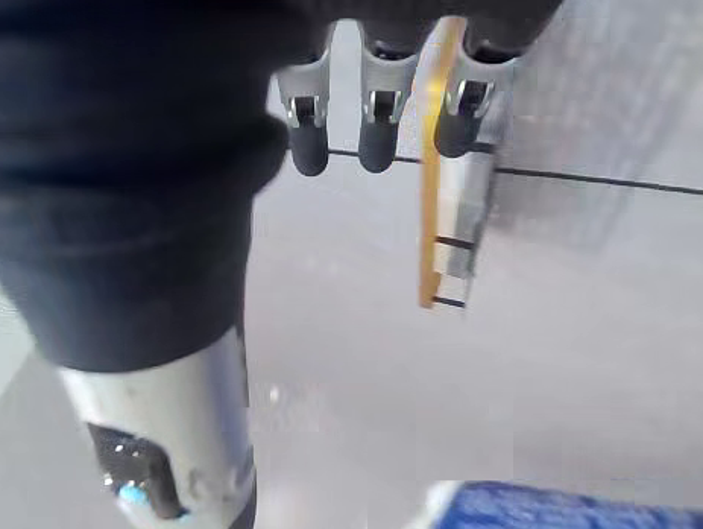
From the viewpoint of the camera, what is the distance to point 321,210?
549 mm

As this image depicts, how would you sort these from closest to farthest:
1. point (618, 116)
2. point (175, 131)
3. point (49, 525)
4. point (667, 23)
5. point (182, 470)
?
1. point (175, 131)
2. point (182, 470)
3. point (667, 23)
4. point (618, 116)
5. point (49, 525)

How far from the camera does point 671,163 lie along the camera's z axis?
382 millimetres

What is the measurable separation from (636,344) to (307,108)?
55.4 centimetres

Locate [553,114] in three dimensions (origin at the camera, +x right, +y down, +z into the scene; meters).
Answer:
(0.156, -0.117, 0.378)

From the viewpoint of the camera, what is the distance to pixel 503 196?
1.518 feet

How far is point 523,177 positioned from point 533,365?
361 mm

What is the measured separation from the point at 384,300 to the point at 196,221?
598mm

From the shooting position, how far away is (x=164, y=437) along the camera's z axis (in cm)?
6.8

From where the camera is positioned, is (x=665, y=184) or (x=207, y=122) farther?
(x=665, y=184)

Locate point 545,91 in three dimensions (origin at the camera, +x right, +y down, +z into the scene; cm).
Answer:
(14.5, -13.0, 36.5)

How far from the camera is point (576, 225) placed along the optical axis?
0.465 metres

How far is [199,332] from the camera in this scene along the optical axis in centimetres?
6.5

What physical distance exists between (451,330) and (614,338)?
0.636 ft

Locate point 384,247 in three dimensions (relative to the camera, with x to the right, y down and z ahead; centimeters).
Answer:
(3.9, -2.1, 55.8)

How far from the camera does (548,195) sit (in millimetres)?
444

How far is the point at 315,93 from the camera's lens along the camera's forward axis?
19.1 centimetres

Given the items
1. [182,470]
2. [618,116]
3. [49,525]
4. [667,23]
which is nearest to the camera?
[182,470]

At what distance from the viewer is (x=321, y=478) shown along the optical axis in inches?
32.79

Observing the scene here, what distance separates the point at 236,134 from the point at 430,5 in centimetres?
3.4

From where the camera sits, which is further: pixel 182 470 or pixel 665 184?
pixel 665 184

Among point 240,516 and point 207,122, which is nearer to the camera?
point 207,122

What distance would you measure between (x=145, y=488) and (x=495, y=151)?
300mm
